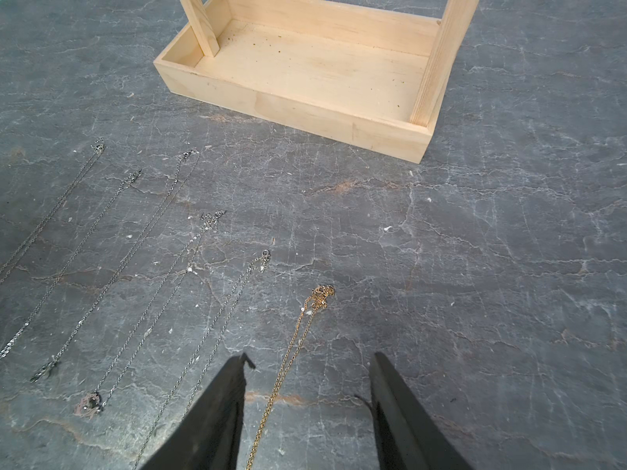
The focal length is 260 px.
### What advance is still needed to bring the fingertips level with the jewelry display stand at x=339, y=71? No need to be exact.
0.30 meters

### Determine the left-right offset of the jewelry display stand from the fingertips. No need to be exact.
Right 0.04 meters

### How much further along its pointing direction must the tool tip go to reach the level of the post at x=441, y=51? No need to be exact.
0.16 meters

### how far left or right do the fingers have to go to be in line with the post at x=441, y=51
No need to be exact.
Right 0.09 meters

### Vertically, in the gripper's view, how far is the post at x=441, y=51 from the jaws' center line? No need to be exact.
Up 0.11 meters

